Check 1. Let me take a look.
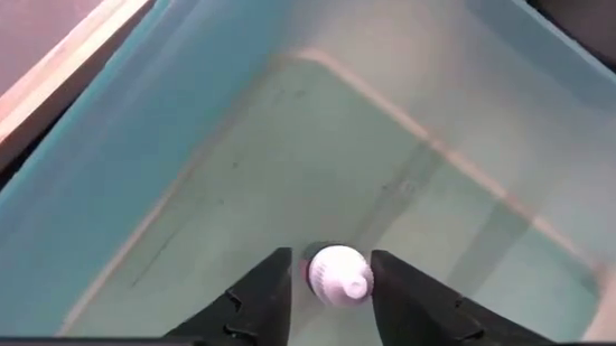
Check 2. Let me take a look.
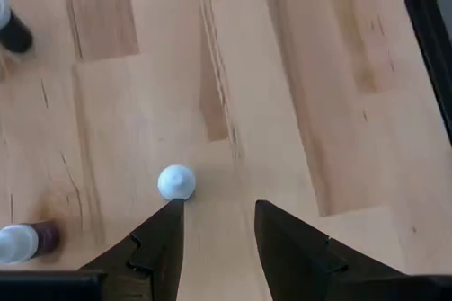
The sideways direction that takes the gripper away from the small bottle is right.
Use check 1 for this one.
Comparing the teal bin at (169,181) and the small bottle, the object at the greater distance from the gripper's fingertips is the teal bin.
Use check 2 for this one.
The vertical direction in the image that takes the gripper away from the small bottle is up.
